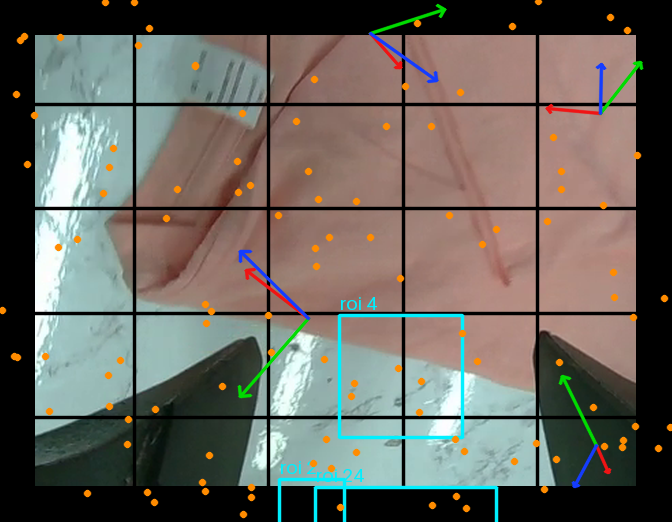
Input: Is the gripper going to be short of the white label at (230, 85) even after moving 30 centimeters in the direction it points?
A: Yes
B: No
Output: B
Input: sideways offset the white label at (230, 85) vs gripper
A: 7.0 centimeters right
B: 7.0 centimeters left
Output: B
